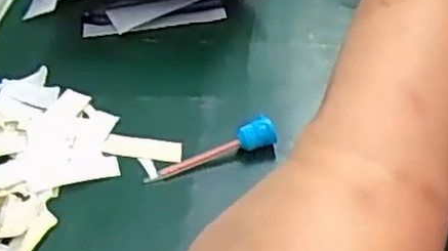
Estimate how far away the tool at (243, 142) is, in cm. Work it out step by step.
Opposite edges: (145, 182), (277, 144)
Actual span across the line of sight ≈ 7.7 cm
Apparent span = √((277 − 145)² + (182 − 144)²) = 137 px
Focal length ≈ 700 px
Depth = focal length × actual span / apparent span = 700 × 7.7 / 137 = 39.3 cm
